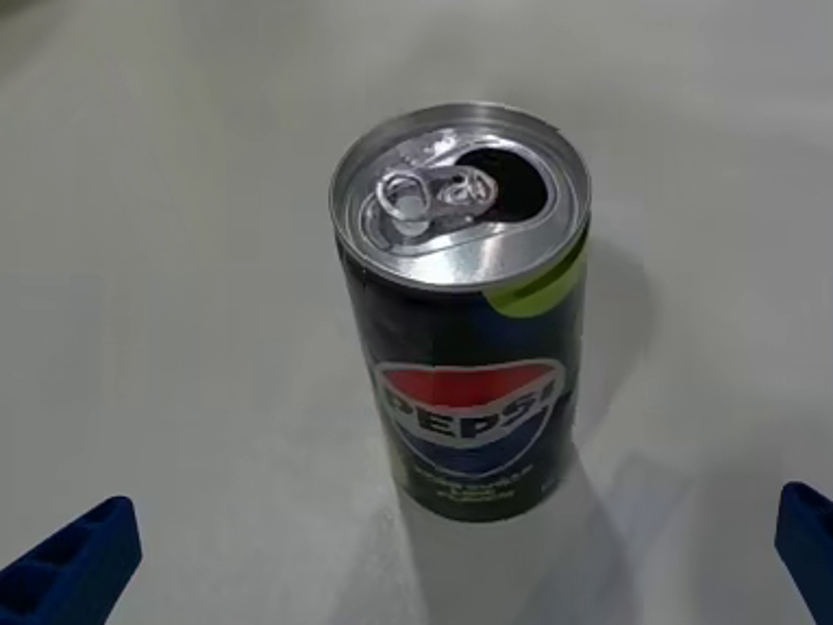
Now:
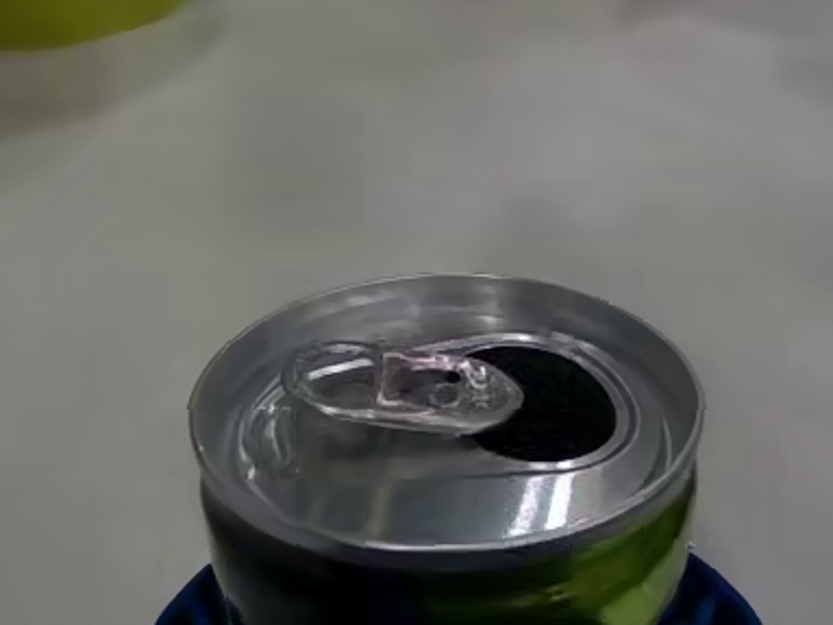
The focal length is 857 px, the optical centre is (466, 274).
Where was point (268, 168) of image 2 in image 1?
[234, 10]
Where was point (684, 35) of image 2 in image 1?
out of view
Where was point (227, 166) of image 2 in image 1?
[200, 13]
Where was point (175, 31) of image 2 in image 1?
out of view
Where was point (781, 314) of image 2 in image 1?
[644, 67]
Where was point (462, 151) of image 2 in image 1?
out of view
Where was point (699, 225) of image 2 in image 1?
[583, 6]
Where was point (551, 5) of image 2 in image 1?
out of view
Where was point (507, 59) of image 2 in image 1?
out of view
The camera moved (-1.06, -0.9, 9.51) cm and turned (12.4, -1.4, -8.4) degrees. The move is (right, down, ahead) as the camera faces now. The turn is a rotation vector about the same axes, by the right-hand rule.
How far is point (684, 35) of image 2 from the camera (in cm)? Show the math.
Same point in image 1: out of view, so can't triangulate
Estimated depth ≈ 45.8 cm
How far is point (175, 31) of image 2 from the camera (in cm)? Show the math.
Same point in image 1: out of view, so can't triangulate
Estimated depth ≈ 43.6 cm
